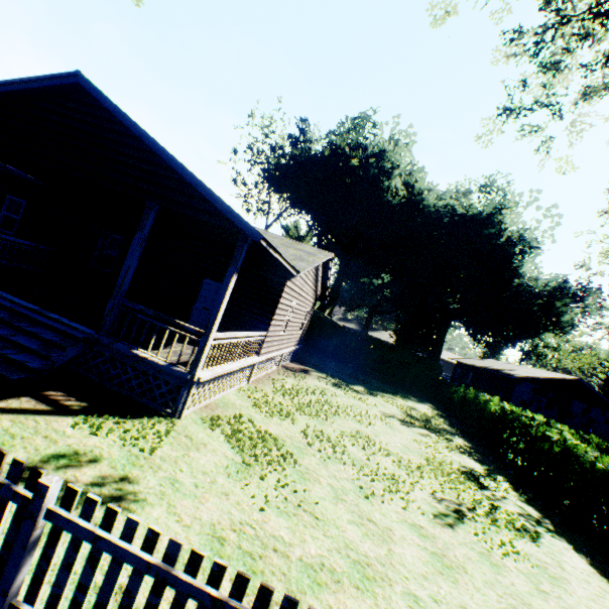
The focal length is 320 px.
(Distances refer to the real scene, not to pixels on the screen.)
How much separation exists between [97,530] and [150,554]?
47 centimetres

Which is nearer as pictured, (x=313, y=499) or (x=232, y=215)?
(x=313, y=499)

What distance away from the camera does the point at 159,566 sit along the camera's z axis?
98.0 inches

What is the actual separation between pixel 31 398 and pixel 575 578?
11654mm

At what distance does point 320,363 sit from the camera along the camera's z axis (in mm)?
24419

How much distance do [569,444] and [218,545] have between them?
13.3m

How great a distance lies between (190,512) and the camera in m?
4.70

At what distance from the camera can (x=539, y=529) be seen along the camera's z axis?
28.2ft

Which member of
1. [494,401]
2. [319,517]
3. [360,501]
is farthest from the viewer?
[494,401]

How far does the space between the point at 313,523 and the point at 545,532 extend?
24.6 ft

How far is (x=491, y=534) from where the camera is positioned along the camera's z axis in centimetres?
732

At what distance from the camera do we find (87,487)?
14.7 ft

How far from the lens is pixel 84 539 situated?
2.59 meters

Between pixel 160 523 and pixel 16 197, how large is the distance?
54.3 ft

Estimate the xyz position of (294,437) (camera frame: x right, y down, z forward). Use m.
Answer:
(-0.25, 3.64, 8.83)

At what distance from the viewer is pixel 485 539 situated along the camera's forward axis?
6863 millimetres

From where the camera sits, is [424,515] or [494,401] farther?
[494,401]

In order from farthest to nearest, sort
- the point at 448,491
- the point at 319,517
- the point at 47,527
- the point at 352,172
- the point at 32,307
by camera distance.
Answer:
the point at 352,172
the point at 448,491
the point at 32,307
the point at 319,517
the point at 47,527

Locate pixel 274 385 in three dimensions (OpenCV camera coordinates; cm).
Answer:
(-122, 337, 1339)

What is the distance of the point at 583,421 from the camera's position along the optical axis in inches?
1251

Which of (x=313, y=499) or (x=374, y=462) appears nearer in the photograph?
(x=313, y=499)

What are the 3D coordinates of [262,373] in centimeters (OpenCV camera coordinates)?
(-184, 306, 1432)

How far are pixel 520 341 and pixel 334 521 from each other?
140 ft
